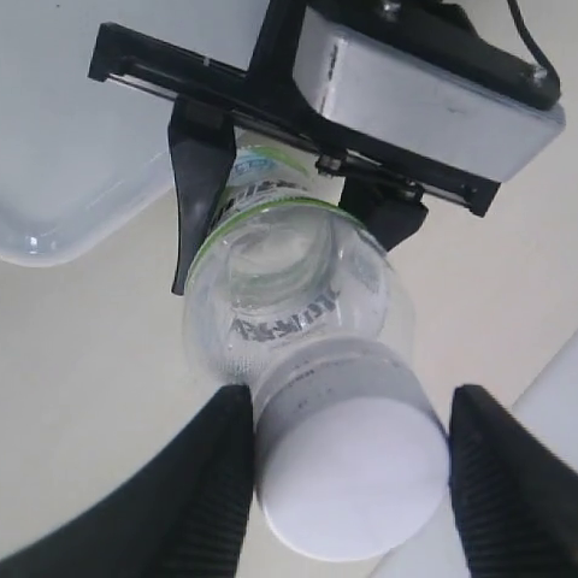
Centering the claw on the white tray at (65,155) means moving it 13.6 cm to the left and 2.2 cm up.
Moving straight along its axis, the tool tip reaches the level of the white tray after 19.1 cm.
